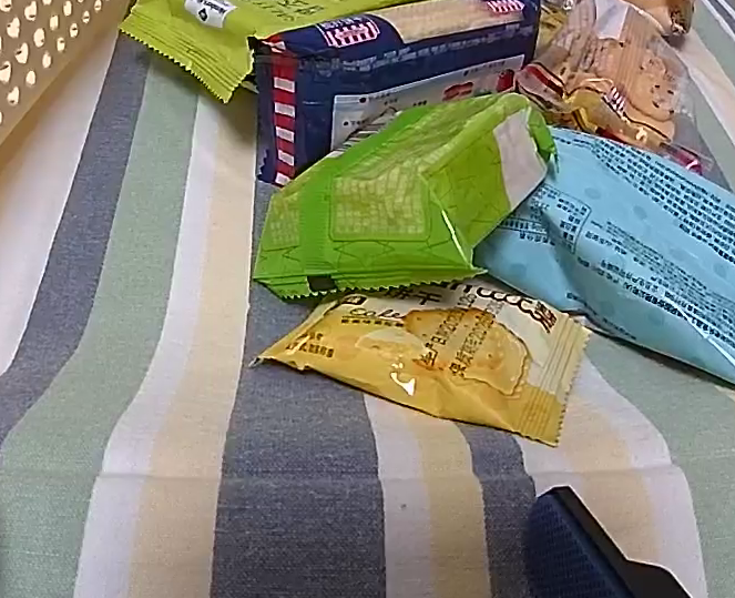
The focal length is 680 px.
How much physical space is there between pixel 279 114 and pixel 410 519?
14.2 cm

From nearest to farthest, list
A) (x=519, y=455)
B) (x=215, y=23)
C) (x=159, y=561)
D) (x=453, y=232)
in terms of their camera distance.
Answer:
(x=159, y=561), (x=519, y=455), (x=453, y=232), (x=215, y=23)

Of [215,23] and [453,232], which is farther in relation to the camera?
[215,23]

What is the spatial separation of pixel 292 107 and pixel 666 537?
16.3cm

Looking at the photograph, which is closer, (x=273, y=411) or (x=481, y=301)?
(x=273, y=411)

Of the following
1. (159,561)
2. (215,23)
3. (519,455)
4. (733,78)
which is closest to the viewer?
(159,561)

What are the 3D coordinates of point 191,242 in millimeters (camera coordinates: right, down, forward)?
(-55, -18, 209)

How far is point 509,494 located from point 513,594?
0.020 m

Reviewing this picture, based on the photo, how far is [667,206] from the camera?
20.4 cm

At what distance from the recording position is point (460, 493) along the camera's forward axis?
124mm

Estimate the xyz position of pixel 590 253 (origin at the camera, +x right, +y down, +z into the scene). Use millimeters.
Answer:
(62, -12, 182)

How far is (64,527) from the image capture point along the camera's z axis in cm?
10.8

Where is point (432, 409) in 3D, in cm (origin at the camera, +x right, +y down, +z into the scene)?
(1.5, 2.5, 15.2)

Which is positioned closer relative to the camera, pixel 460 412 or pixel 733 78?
pixel 460 412

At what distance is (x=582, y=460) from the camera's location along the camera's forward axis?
0.442ft

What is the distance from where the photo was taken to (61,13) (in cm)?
22.7

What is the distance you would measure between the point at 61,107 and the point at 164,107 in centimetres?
4.2

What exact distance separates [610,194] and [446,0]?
0.303 ft

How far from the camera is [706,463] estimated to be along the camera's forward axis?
0.444 feet

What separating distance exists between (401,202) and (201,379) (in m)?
0.065

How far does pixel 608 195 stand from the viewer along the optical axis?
0.196m

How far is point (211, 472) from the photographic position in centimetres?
12.3

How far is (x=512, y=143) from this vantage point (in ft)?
0.585
